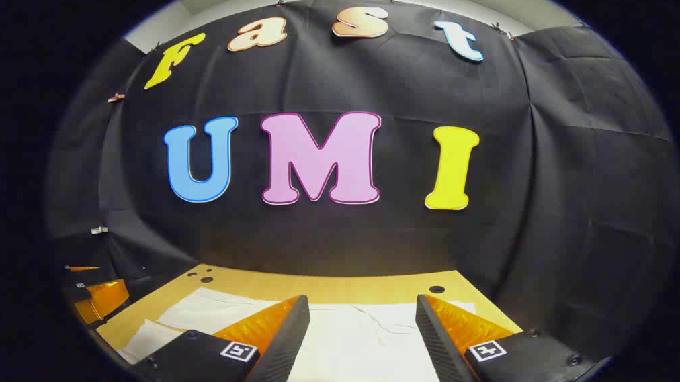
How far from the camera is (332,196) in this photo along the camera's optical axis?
0.652 m

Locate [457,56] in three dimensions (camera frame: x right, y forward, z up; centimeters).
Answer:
(39.3, 53.9, 56.4)

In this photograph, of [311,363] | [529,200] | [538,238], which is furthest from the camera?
[529,200]

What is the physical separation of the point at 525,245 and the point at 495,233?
138mm

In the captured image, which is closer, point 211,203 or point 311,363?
point 311,363

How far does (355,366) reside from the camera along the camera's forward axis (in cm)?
27.5

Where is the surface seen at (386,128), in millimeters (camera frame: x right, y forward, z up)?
(135, 609, 214)

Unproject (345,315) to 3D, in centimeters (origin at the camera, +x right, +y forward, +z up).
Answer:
(0.5, 46.4, -35.9)

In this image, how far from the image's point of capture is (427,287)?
0.582 m

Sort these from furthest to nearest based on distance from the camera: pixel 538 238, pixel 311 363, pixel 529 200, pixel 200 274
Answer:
pixel 200 274 → pixel 529 200 → pixel 538 238 → pixel 311 363

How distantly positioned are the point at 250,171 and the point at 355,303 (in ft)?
1.822

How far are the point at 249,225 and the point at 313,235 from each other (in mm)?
229

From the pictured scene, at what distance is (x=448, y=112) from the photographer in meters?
0.586

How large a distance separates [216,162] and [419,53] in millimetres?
785

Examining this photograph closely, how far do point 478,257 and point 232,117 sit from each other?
105.7 cm

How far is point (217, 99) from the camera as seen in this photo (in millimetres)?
590

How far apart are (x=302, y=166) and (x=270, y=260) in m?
0.401

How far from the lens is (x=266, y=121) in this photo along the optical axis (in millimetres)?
612

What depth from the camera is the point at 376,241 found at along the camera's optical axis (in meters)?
0.682

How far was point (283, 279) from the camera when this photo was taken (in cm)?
70.7

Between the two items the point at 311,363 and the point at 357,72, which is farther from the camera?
the point at 357,72

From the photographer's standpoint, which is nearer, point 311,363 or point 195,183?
point 311,363

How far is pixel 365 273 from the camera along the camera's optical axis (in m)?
0.712
